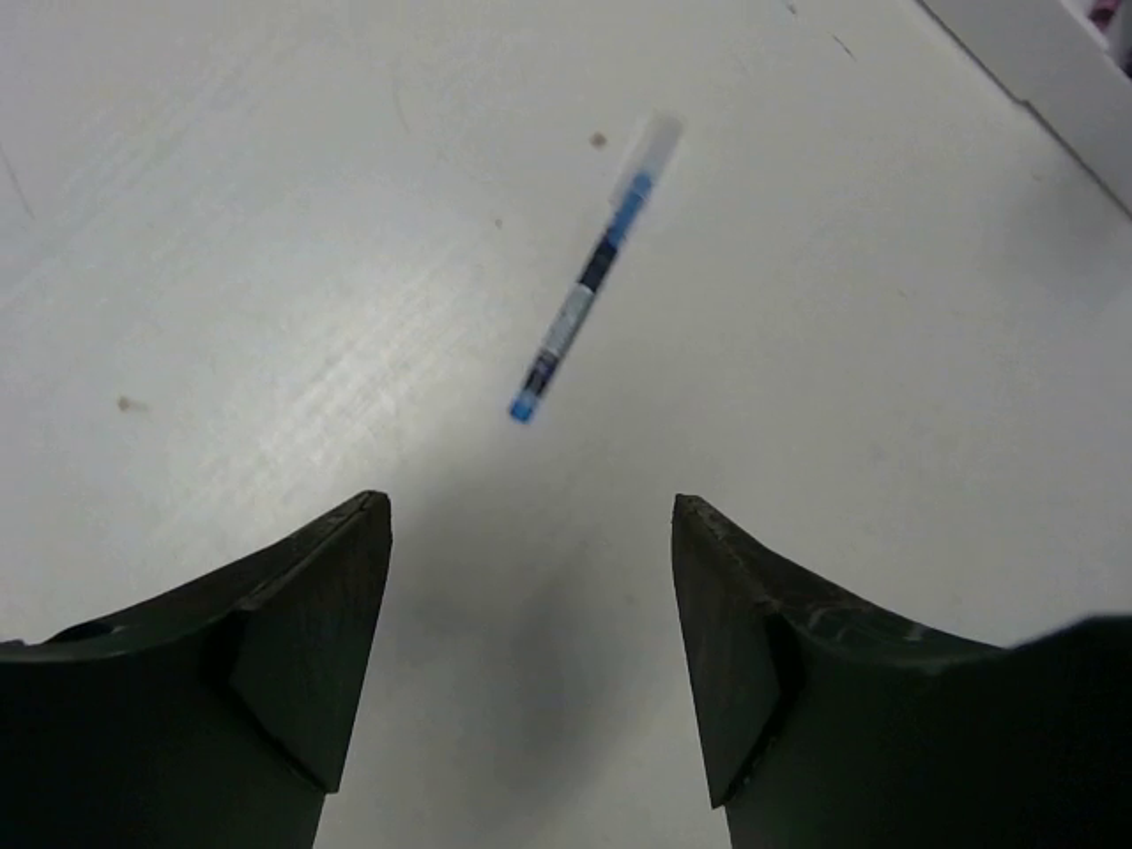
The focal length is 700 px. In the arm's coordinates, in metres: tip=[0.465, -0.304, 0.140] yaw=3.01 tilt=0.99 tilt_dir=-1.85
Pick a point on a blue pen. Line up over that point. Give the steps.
Blue pen: pixel (662, 137)
Where the gripper would land: (472, 501)
Gap right in the picture ≈ 0.078 m
Gap up in the picture ≈ 0.153 m
Picture right, in the arm's axes = (cos(yaw), sin(yaw)) = (cos(3.01), sin(3.01)) = (-0.991, 0.131)
Picture up, in the arm's axes = (-sin(yaw), cos(yaw)) = (-0.131, -0.991)
Move = gap right · picture right + gap up · picture up = 0.078 · (-0.991, 0.131) + 0.153 · (-0.131, -0.991) = (-0.097, -0.141) m
New position = tip + move = (0.465, -0.304) + (-0.097, -0.141) = (0.368, -0.445) m
Distance to move = √((-0.097)² + (-0.141)²) = 0.171 m
Lined up to begin with (within 0.02 m)? 0.171 ≥ 0.02, so no
